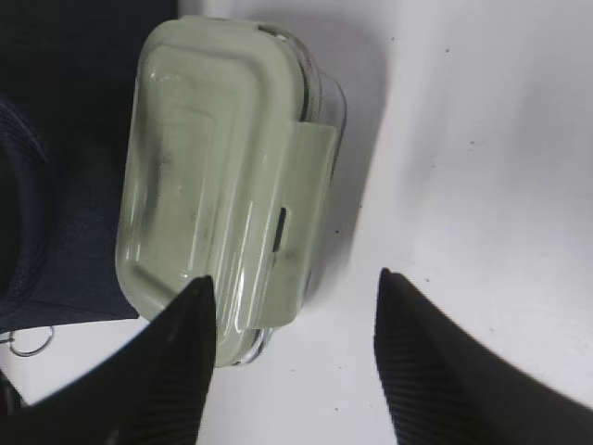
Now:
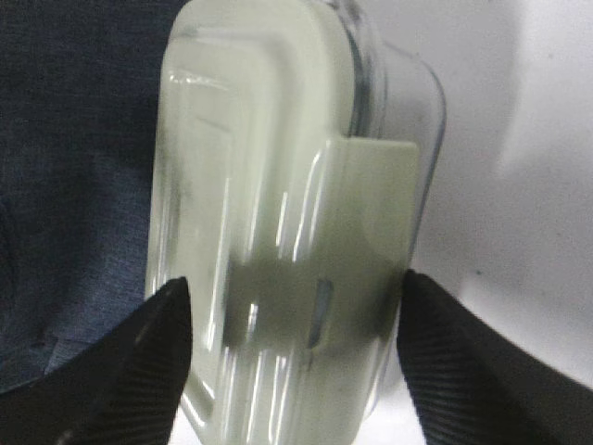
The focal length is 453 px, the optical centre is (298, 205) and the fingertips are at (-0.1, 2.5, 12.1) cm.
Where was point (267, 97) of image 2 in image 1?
[247, 96]
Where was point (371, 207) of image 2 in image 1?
[311, 164]
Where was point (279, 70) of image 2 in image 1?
[255, 79]
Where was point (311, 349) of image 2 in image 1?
[275, 252]
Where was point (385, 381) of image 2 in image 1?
[308, 288]
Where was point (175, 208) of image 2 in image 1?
[154, 172]
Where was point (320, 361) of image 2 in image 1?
[279, 260]
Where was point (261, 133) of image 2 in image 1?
[242, 118]
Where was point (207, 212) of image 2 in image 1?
[188, 174]
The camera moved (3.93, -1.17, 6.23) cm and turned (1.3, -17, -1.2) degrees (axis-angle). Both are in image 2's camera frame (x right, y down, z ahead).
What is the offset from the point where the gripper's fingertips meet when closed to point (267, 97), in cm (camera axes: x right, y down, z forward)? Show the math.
In image 1: (247, 96)
Lens distortion: small
Without the rotation = (247, 96) rotated by (-1.3, 17, 1.2) degrees = (385, 106)
Disparity in x = 385 − 267 = 118 px
Pixels from centre = 385 − 298 = 87 px
Depth = (focal length × move right − pixels from centre × move ahead) / disparity = (453 × 3.93 − 87 × 6.23) / 118 = (1780.29 − 542.01) / 118 = 1238.28 / 118 = 10.5 cm
Right of the camera = (x − centre x) × depth / focal length = (267 − 298) × 10.5 / 453 = -0.7 cm
Down from the camera = (y − centre y) × depth / focal length = (97 − 205) × 10.5 / 453 = -2.5 cm
Offset = (right, down, depth) − fingertips = (-0.7, -2.5, 10.5) − (-0.1, 2.5, 12.1) = (-0.6, -5.0, -1.6) cm
Would closing now pinch that exact spot? no
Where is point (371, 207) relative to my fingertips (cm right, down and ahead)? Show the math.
In image 1: (311, 164)
Lens distortion: small
Without the rotation = (311, 164) rotated by (-1.3, 17, 1.2) degrees = (451, 174)
Disparity in x = 451 − 371 = 80 px
Pixels from centre = 451 − 298 = 153 px
Depth = (focal length × move right − pixels from centre × move ahead) / disparity = (453 × 3.93 − 153 × 6.23) / 80 = (1780.29 − 953.19) / 80 = 827.1 / 80 = 10.3 cm
Right of the camera = (x − centre x) × depth / focal length = (371 − 298) × 10.3 / 453 = 1.7 cm
Down from the camera = (y − centre y) × depth / focal length = (207 − 205) × 10.3 / 453 = 0.0 cm
Offset = (right, down, depth) − fingertips = (1.7, 0.0, 10.3) − (-0.1, 2.5, 12.1) = (1.8, -2.5, -1.8) cm
Would closing now pinch that exact spot? no
